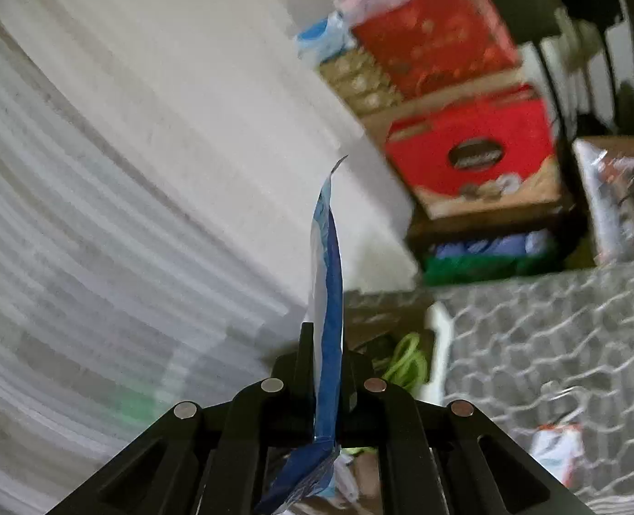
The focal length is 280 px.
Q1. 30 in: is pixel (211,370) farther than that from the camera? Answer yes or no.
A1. no

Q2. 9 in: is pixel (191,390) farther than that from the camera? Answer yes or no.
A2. yes

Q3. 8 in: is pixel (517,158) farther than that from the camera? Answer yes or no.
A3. yes

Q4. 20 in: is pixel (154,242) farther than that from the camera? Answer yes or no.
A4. no

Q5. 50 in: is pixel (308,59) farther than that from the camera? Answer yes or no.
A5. no

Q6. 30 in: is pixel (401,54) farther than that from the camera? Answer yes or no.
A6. no

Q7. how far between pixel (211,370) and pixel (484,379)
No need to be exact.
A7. 19 in

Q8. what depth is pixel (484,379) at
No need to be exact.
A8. 9 in

